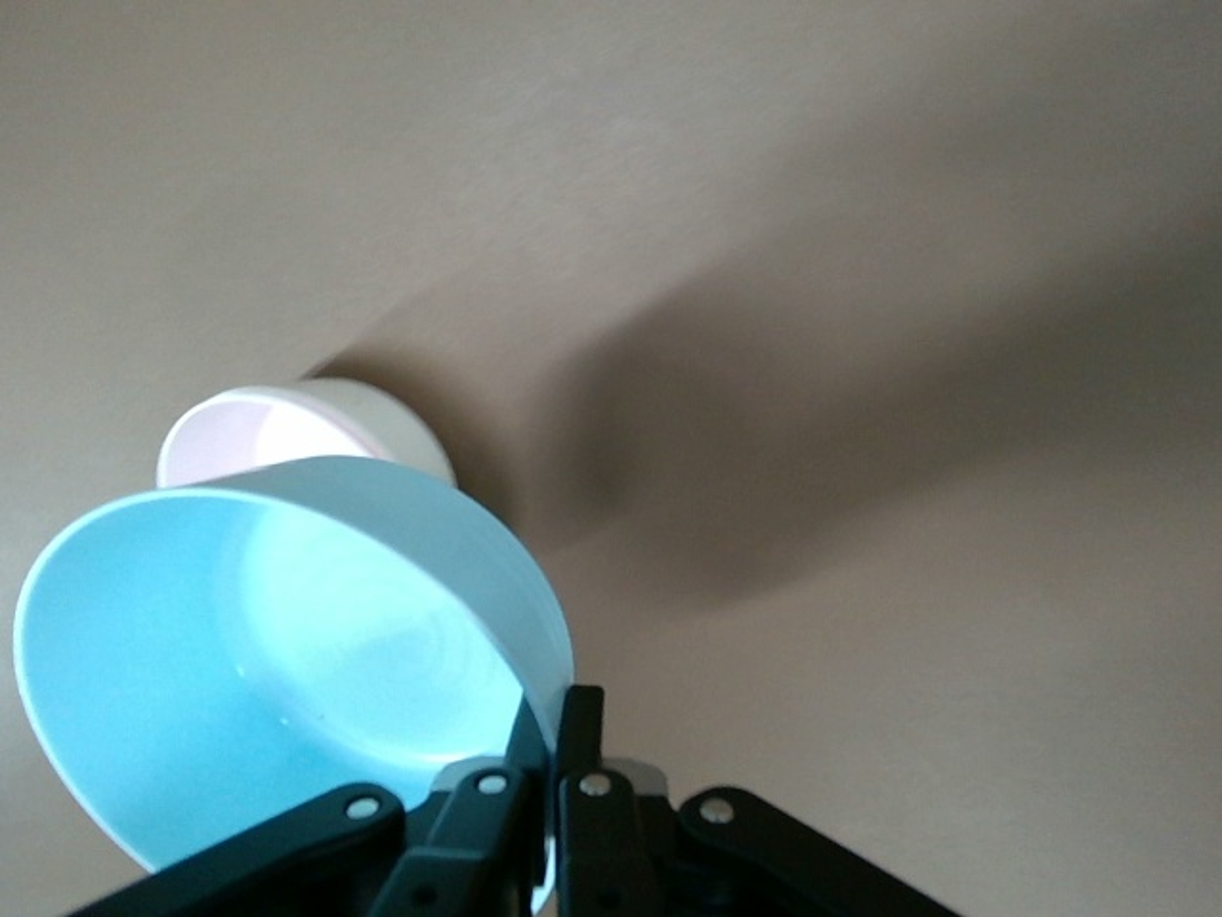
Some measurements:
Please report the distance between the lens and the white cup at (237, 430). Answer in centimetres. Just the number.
31.0
